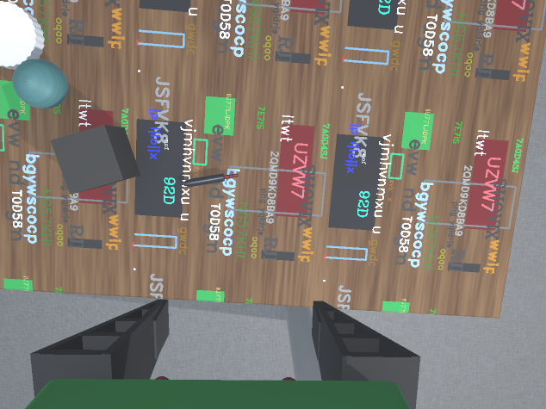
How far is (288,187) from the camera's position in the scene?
0.39 m

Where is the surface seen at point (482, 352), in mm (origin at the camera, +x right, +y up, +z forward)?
(757, -535, 1394)

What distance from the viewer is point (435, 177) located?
387 millimetres

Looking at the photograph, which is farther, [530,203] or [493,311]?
[530,203]

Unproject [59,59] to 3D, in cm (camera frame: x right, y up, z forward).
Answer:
(-20.0, 13.6, 36.2)

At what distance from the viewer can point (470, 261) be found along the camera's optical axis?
401mm

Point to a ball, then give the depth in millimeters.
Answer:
(40, 83), 326 millimeters

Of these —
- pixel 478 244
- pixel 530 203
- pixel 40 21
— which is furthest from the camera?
pixel 530 203

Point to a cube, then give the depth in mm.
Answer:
[95, 158], 328 mm

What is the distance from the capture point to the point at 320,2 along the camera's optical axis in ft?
1.18

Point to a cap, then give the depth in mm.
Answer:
(17, 35), 345 mm

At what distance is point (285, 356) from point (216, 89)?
120.3 cm

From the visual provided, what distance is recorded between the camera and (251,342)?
1.36 metres

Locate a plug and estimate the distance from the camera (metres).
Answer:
[207, 180], 0.374 metres

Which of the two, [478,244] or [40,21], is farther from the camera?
[478,244]

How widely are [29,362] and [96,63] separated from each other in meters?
1.39

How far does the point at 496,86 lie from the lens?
376 mm

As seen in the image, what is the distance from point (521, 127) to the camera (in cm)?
38.3

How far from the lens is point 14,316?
4.351 ft

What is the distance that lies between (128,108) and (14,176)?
0.13 metres

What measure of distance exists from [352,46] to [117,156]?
0.24 metres
